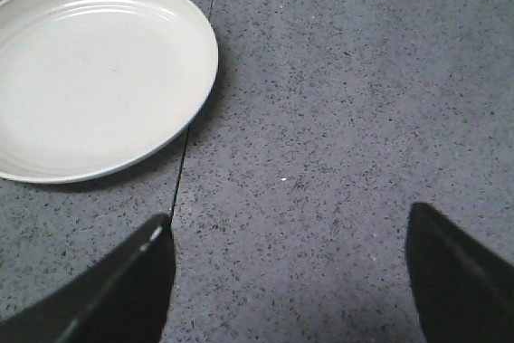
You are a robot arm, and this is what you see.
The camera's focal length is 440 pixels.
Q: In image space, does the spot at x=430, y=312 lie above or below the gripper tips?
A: below
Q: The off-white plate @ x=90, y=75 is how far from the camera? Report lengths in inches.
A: 14.0
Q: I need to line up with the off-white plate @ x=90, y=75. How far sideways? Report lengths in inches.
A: left by 6.3
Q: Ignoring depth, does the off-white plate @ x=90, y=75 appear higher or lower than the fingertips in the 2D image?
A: higher
